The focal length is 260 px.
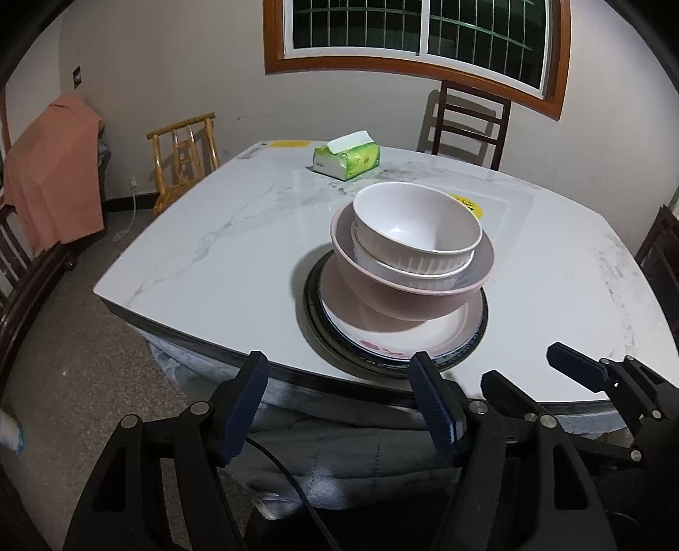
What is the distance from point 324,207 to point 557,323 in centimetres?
42.0

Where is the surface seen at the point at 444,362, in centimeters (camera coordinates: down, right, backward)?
(6.4, 9.2, -20.7)

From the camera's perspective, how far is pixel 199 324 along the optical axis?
0.272 m

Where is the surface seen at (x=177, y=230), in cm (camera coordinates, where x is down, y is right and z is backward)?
(-10.6, -29.5, -40.6)

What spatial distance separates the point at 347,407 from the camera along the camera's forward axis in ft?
0.818

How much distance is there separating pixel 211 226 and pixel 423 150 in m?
1.168

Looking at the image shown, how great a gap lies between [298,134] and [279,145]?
592 mm

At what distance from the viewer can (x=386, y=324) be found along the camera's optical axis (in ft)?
0.853

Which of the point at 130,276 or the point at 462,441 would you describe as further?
the point at 130,276

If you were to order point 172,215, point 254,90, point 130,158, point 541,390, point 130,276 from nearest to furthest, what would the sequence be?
1. point 541,390
2. point 130,276
3. point 172,215
4. point 254,90
5. point 130,158

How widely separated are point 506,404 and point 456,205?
0.619ft

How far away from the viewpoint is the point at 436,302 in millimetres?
179

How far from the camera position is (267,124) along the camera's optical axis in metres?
1.167

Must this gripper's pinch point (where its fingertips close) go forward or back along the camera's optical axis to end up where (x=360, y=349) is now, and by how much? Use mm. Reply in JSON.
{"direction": "forward", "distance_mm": 79}

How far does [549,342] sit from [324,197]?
1.441 feet

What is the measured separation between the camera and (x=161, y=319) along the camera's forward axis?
273mm

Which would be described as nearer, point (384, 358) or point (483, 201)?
point (384, 358)

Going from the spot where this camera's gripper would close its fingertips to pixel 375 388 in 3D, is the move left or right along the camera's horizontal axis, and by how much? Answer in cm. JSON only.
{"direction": "right", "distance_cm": 3.5}

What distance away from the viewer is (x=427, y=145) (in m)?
1.135

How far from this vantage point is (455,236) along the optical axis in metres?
0.229

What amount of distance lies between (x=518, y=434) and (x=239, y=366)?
0.860ft

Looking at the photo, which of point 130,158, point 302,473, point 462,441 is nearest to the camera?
point 462,441

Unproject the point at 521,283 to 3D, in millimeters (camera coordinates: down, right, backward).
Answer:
(-7, 272, -319)

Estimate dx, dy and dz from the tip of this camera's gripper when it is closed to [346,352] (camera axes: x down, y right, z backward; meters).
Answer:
(0.020, 0.008, -0.087)

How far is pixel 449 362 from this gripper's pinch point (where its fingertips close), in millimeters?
128

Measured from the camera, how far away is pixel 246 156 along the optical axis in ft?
2.159

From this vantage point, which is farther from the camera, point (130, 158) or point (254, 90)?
point (130, 158)
